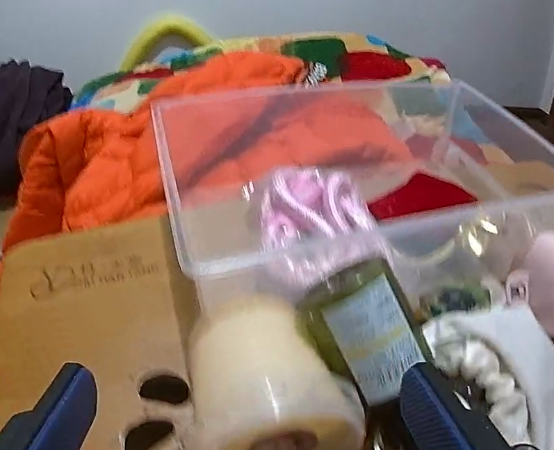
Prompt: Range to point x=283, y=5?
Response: The camera is 164.5 cm from point x=283, y=5.

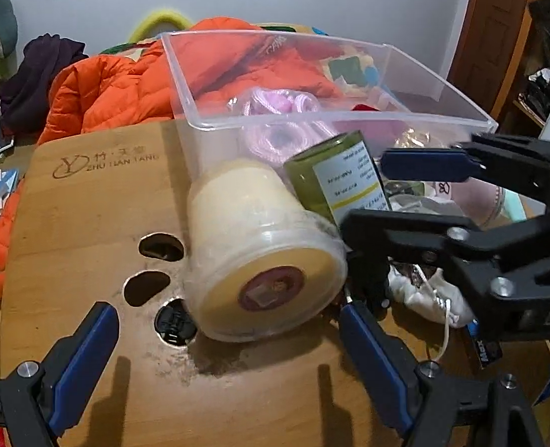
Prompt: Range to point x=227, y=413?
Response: The camera is 11.8 cm from point x=227, y=413.

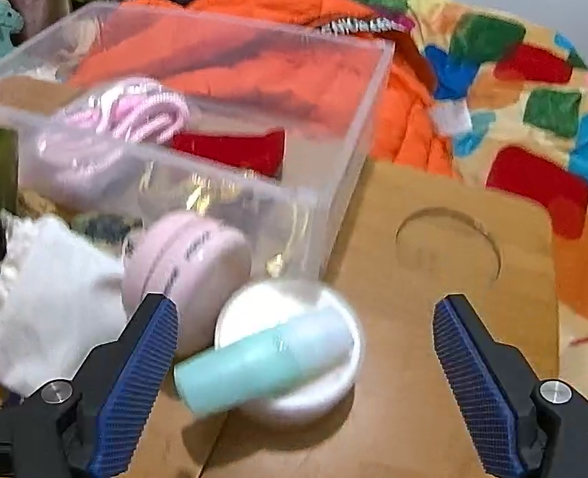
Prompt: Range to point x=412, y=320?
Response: The camera is 22.9 cm from point x=412, y=320.

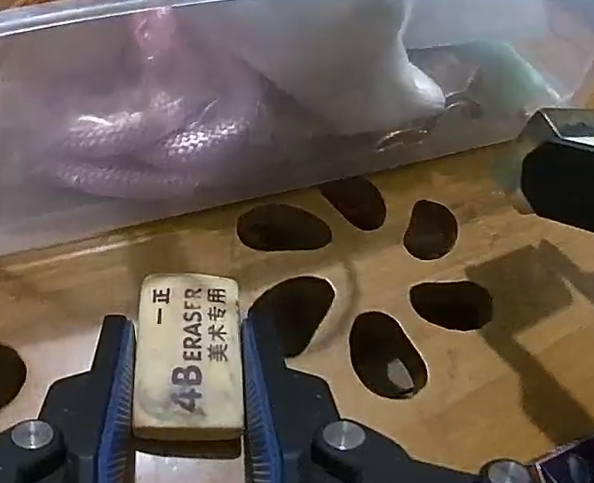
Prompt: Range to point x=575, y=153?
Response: The camera is 11.1 cm from point x=575, y=153.

